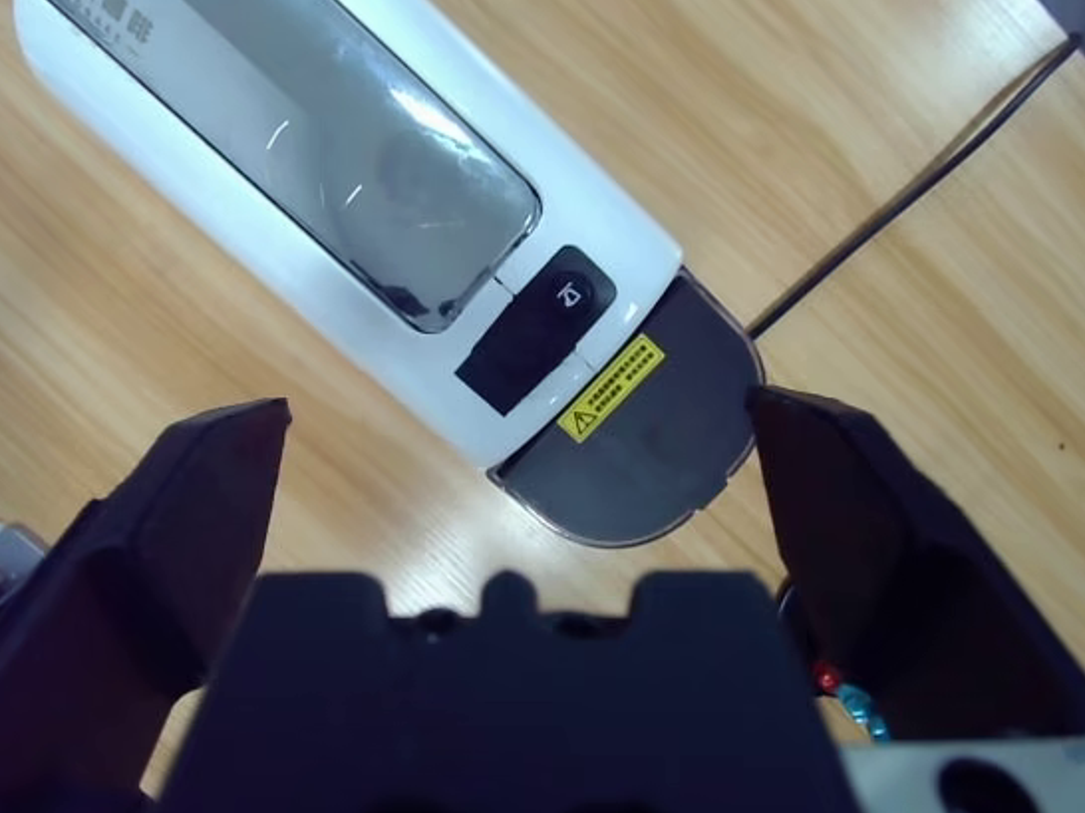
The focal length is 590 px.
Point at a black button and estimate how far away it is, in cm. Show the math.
Position in the image: (549, 317)
Edges: (481, 397), (593, 265)
Size in the image = sqrt((593 - 481)^2 + (397 - 265)^2) = 173 px
Real size ≈ 4.7 cm
Distance from the camera = focal length * real size / size in the image = 590 * 4.7 / 173 = 16.0 cm
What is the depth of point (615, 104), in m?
0.358
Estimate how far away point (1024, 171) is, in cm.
36.3
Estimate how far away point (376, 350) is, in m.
0.176
